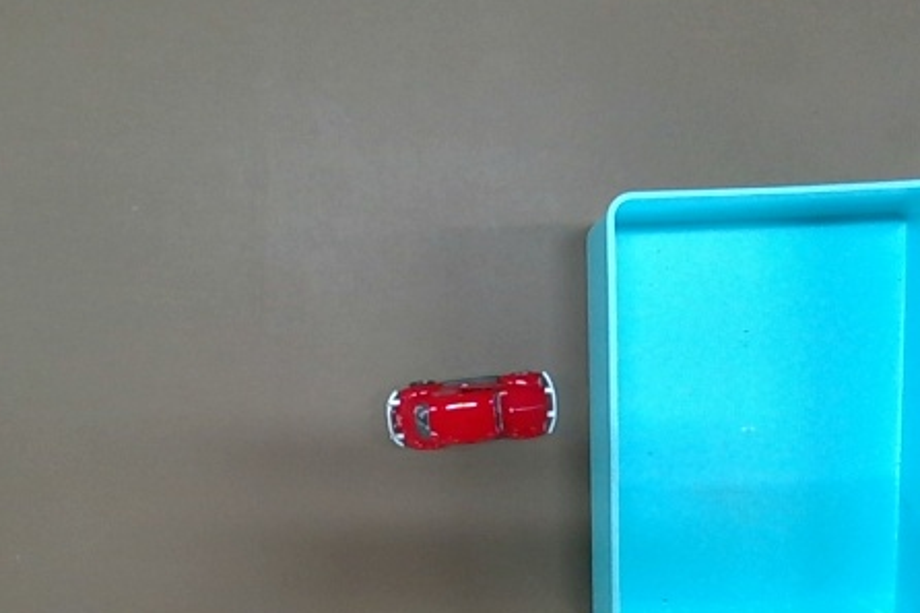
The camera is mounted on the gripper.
the red beetle toy located at column 508, row 407 est. width (m): 0.044
physical length of the red beetle toy located at column 508, row 407 (m): 0.113
distance camera to the red beetle toy located at column 508, row 407 (m): 0.527
estimated depth of the blue box located at column 805, row 351 (m): 0.556
